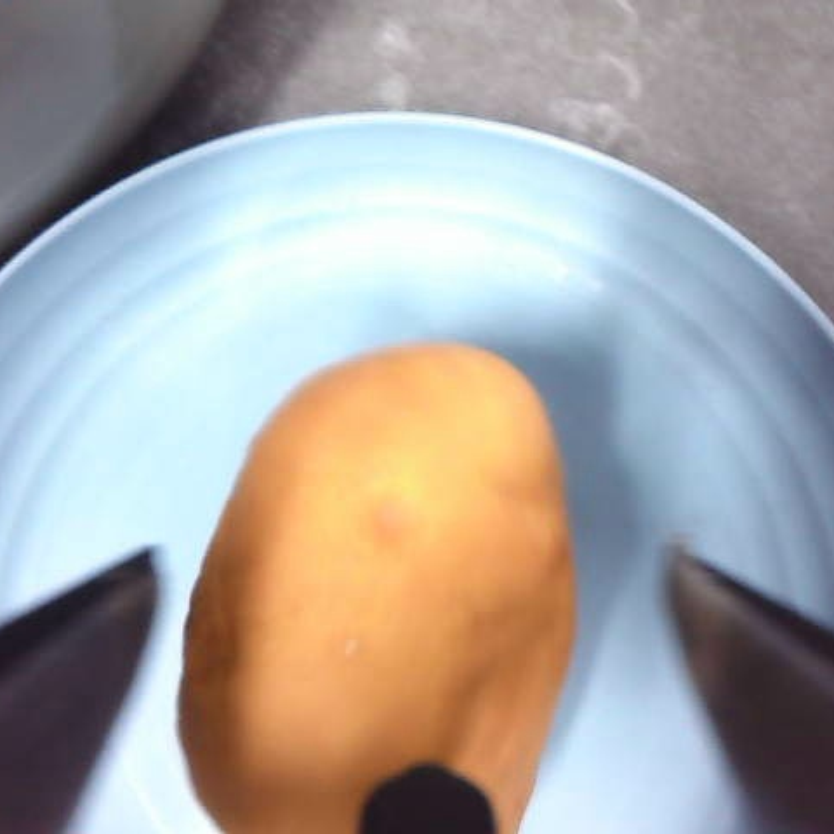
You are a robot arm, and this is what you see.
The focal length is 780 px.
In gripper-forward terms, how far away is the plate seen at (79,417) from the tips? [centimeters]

Roughly 4.3 centimeters.

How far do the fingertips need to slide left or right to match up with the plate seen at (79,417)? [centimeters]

7.3 centimeters left.

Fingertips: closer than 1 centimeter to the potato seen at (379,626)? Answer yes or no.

No.

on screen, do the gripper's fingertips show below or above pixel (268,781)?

Above.

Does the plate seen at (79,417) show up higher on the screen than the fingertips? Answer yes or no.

Yes.

